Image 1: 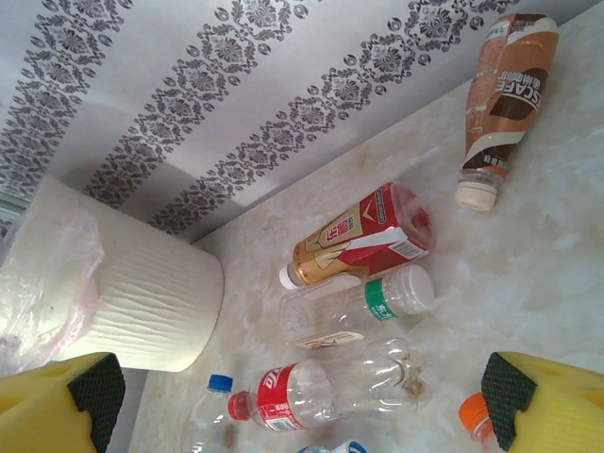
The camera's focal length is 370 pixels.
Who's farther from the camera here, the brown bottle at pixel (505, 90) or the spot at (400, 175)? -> The spot at (400, 175)
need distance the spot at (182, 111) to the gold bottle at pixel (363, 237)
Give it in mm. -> 317 millimetres
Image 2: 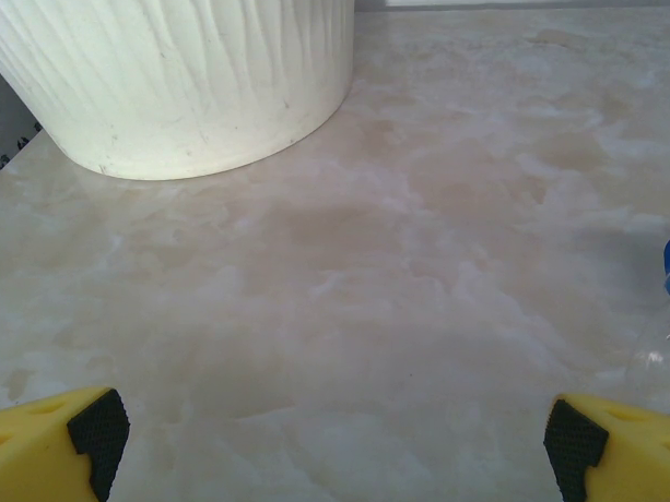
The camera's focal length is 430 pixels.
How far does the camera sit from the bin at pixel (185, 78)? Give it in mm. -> 203 millimetres
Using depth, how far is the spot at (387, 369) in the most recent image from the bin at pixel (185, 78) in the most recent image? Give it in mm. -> 162 millimetres
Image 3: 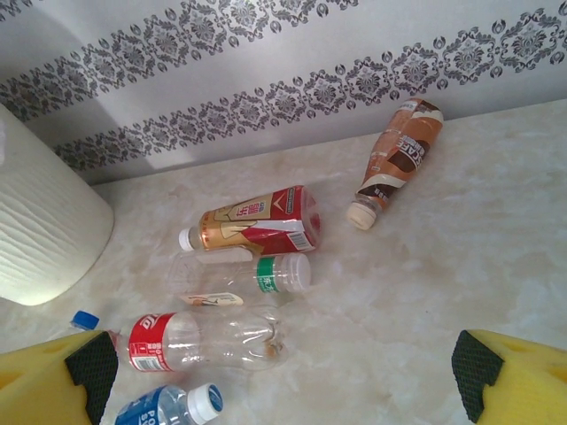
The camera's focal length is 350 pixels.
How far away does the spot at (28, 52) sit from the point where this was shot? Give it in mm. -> 510 millimetres
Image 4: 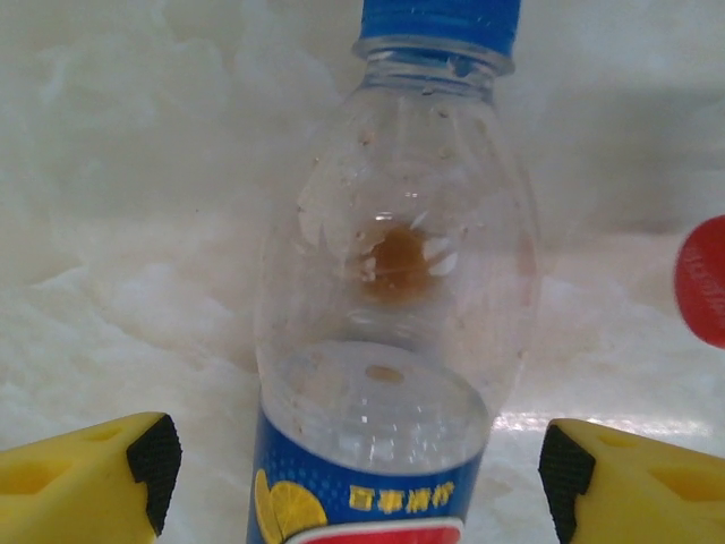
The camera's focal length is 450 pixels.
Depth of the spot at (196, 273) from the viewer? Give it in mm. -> 143 millimetres
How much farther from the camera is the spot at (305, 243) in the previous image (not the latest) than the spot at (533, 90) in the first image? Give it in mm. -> 93 millimetres
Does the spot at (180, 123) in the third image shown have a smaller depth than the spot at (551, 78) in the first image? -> No
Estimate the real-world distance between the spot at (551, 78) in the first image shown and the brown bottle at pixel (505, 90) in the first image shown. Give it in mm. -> 70 millimetres
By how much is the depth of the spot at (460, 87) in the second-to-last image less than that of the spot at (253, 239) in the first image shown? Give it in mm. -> 188 millimetres
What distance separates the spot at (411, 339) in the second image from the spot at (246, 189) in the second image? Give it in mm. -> 128 millimetres
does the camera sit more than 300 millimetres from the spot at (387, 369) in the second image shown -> No
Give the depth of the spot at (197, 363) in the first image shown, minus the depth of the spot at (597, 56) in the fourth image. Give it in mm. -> 494 millimetres
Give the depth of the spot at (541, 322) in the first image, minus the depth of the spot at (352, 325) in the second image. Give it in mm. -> 86 millimetres
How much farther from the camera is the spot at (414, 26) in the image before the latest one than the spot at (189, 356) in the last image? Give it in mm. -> 240 millimetres
